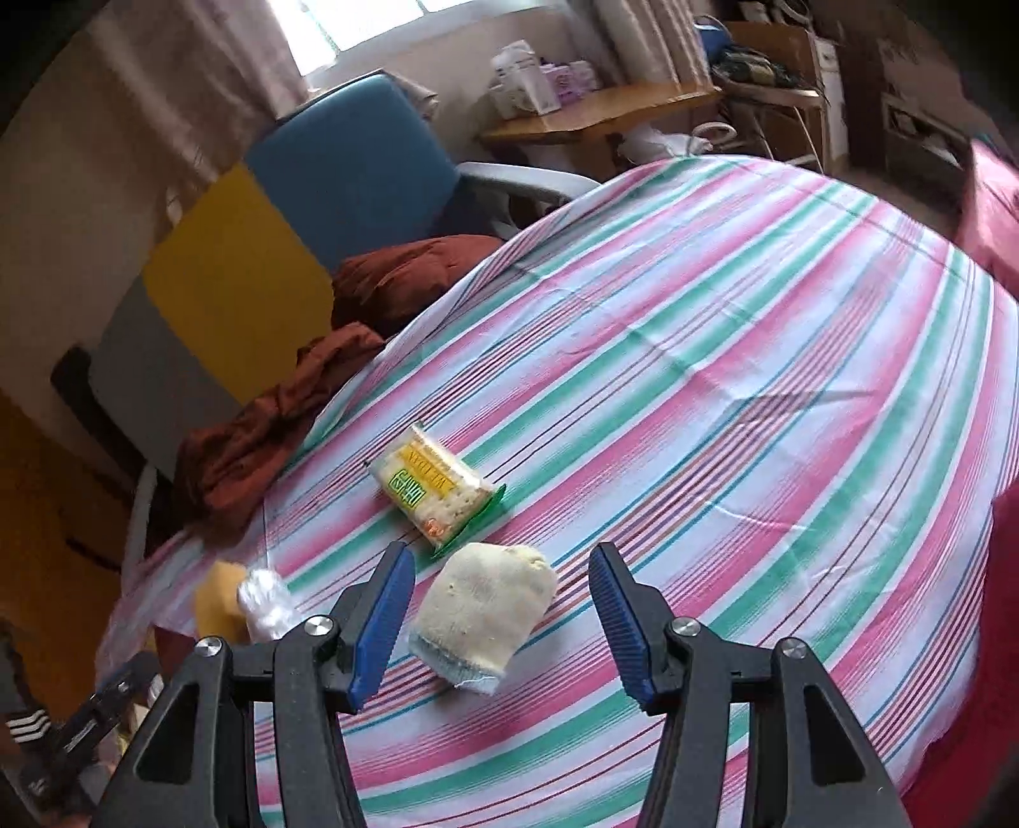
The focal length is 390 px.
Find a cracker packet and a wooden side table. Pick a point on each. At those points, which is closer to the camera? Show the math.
Cracker packet: at (433, 486), depth: about 24.3 cm
Wooden side table: at (598, 114), depth: about 60.5 cm
Comparison: 24.3 < 60.5
Answer: cracker packet
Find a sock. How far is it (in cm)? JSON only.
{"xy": [483, 609], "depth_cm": 16.6}
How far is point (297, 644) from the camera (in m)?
0.07
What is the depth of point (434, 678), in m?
0.19
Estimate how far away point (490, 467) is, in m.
0.26
